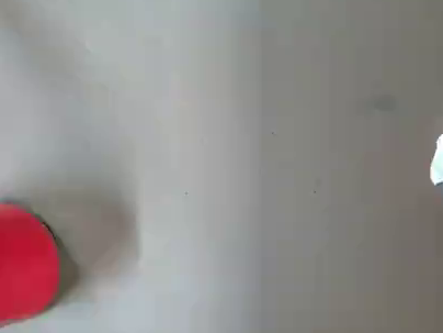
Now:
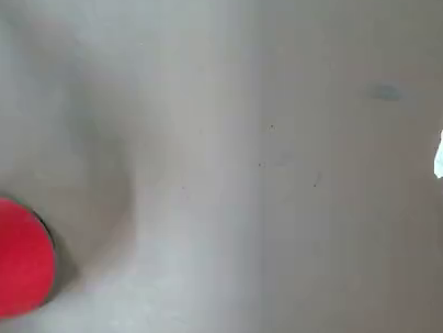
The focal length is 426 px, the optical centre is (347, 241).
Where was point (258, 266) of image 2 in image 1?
[258, 270]
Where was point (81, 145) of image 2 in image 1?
[86, 152]
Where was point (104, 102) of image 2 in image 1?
[109, 110]
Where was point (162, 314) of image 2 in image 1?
[164, 318]
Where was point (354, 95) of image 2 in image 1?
[353, 103]
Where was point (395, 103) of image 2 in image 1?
[392, 112]
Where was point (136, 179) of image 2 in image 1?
[140, 185]
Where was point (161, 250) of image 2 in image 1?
[164, 254]
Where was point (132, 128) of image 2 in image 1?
[136, 135]
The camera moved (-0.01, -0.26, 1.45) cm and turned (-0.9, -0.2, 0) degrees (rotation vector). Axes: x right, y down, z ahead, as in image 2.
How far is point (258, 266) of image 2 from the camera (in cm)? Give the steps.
In image 1: (258, 270)
Lens distortion: small
With the camera's turn undone = (258, 270) rotated by (0.9, 0.2, 0) degrees = (260, 263)
Shift in y = 263 - 266 = -3 px, too small to triangulate
Depth by eye ≈ 61.5 cm
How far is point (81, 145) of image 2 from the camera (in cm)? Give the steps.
In image 1: (86, 152)
Lens distortion: small
With the camera's turn undone = (86, 152) rotated by (0.9, 0.2, 0) degrees = (87, 145)
Shift in x = 87 - 81 = 6 px, too small to triangulate
Depth by eye ≈ 61.0 cm
